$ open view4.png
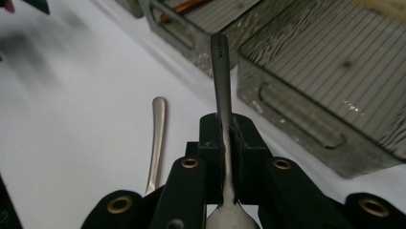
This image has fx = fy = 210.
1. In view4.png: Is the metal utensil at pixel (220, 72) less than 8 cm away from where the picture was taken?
No.
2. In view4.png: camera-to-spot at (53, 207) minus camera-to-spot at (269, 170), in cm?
Roughly 15.1 cm farther from the camera.
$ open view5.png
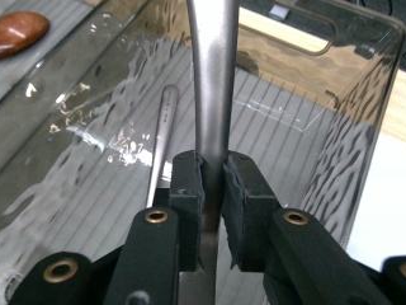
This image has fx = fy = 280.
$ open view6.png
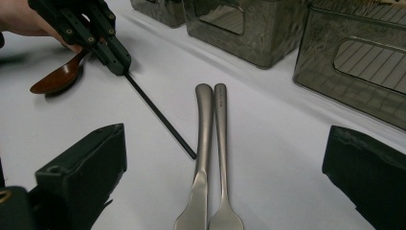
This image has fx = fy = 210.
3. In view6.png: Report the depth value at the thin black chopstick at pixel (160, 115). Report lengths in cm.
Roughly 20.8 cm from the viewpoint.
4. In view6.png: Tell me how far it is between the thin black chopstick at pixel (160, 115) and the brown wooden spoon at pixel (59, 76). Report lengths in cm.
Estimated: 15.4 cm.
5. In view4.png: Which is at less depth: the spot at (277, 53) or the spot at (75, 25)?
the spot at (277, 53)
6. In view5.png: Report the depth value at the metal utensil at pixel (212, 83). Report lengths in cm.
I'd estimate 7.9 cm.
